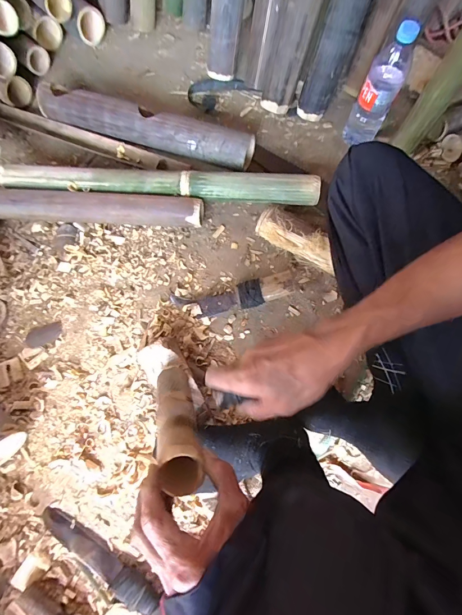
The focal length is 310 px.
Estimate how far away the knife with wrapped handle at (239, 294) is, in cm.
60.3
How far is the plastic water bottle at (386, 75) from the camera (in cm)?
62.7
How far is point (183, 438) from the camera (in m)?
0.392
